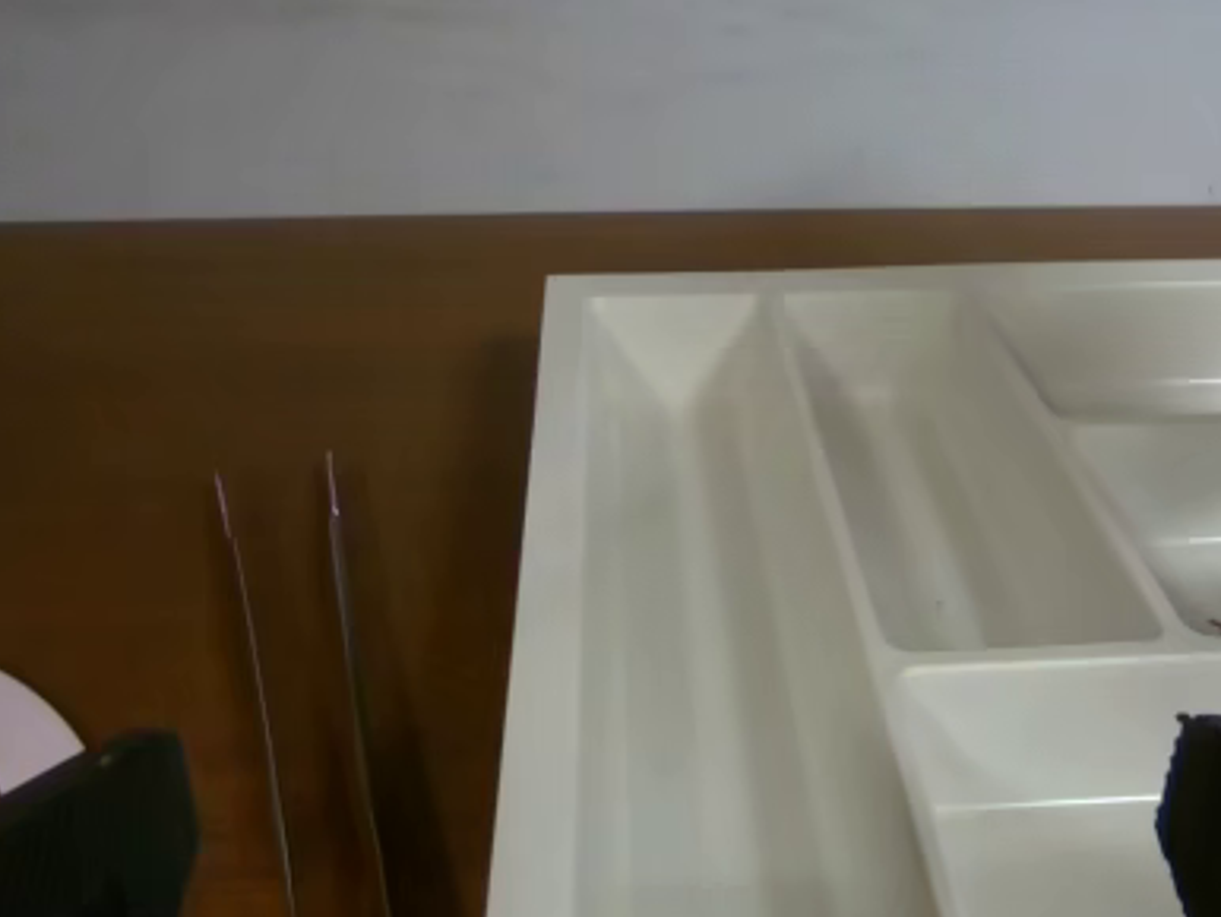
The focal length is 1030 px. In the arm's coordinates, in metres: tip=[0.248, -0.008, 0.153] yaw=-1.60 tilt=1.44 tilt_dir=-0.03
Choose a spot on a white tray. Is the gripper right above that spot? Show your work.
White tray: at (925, 491)
Going straight down, the gripper lands: below the image
Offset right in the image ≈ 0.092 m
Offset up in the image ≈ 0.244 m
Image right, in the arm's axes = (cos(yaw), sin(yaw)) = (cos(-1.60), sin(-1.60)) = (-0.029, -1.000)
Image up, in the arm's axes = (-sin(yaw), cos(yaw)) = (1.000, -0.029)
Move = offset right × image right + offset up × image up = 0.092 × (-0.029, -1.000) + 0.244 × (1.000, -0.029) = (0.241, -0.099) m
New position = tip + move = (0.248, -0.008) + (0.241, -0.099) = (0.489, -0.107) m
Distance to move = √(0.241² + (-0.099)²) = 0.261 m
Lined up (within 0.02 m)? 0.261 ≥ 0.02, so no
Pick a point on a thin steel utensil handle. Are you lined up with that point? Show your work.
Thin steel utensil handle: at (336, 523)
Going straight down, the gripper lands: below the image
Offset right in the image ≈ -0.125 m
Offset up in the image ≈ 0.230 m
Image right, in the arm's axes = (cos(yaw), sin(yaw)) = (cos(-1.60), sin(-1.60)) = (-0.029, -1.000)
Image up, in the arm's axes = (-sin(yaw), cos(yaw)) = (1.000, -0.029)
Move = offset right × image right + offset up × image up = -0.125 × (-0.029, -1.000) + 0.230 × (1.000, -0.029) = (0.234, 0.118) m
New position = tip + move = (0.248, -0.008) + (0.234, 0.118) = (0.482, 0.110) m
Distance to move = √(0.234² + 0.118²) = 0.262 m
Lined up (within 0.02 m)? 0.262 ≥ 0.02, so no
